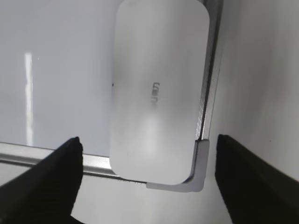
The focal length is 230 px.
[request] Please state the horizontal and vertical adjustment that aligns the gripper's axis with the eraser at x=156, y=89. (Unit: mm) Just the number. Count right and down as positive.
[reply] [7, -15]
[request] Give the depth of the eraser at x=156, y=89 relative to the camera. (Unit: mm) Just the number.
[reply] 165
